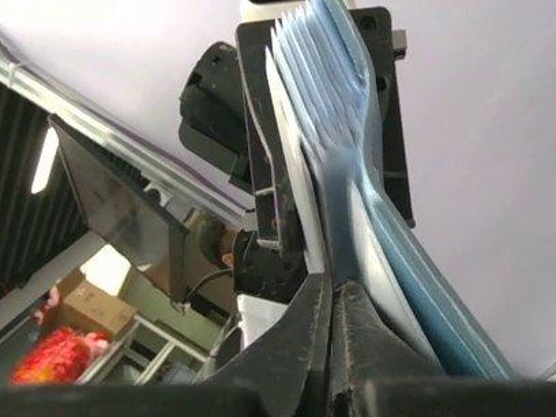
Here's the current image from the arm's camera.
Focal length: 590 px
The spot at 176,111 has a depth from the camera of 76.8 centimetres.
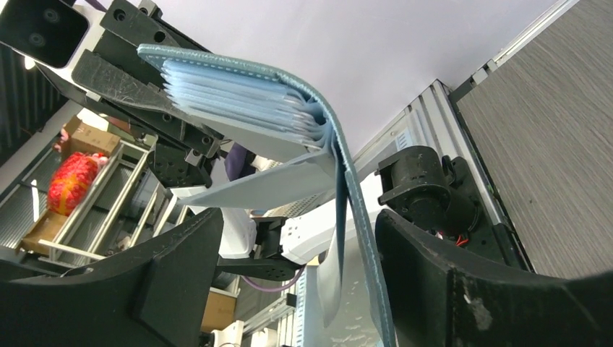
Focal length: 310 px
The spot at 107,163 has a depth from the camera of 351.4 centimetres.
